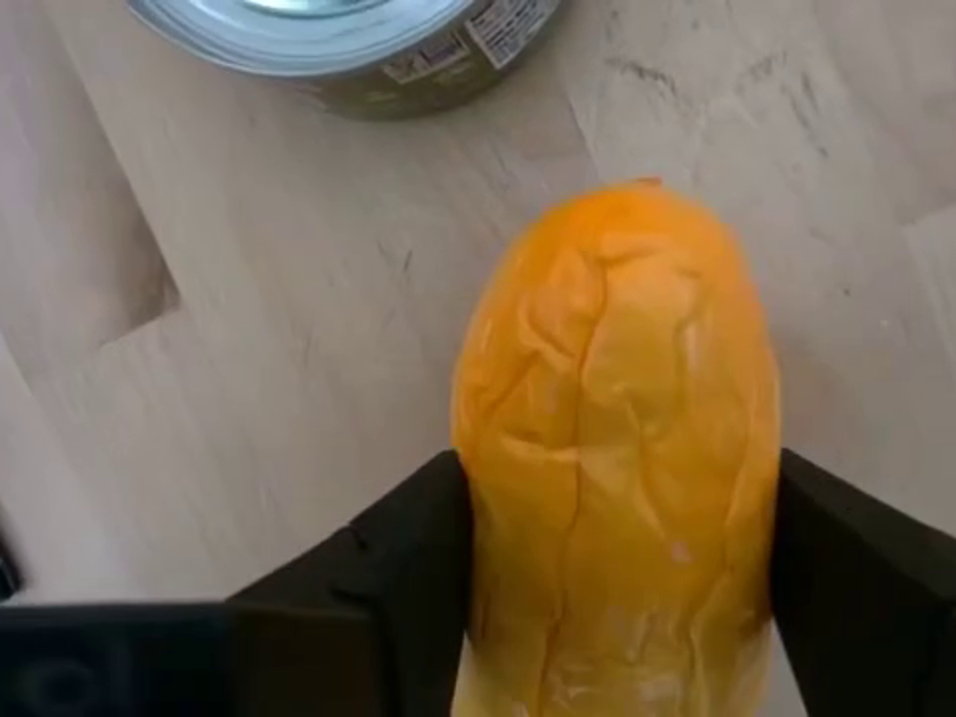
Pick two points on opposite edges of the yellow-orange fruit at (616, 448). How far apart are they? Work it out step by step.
Physical span ≈ 4.5 cm
Endpoints: (453, 448), (779, 448)
Apparent span = 779 - 453 = 326 px
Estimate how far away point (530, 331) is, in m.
0.085
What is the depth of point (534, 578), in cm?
8.5
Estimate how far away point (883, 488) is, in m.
0.127
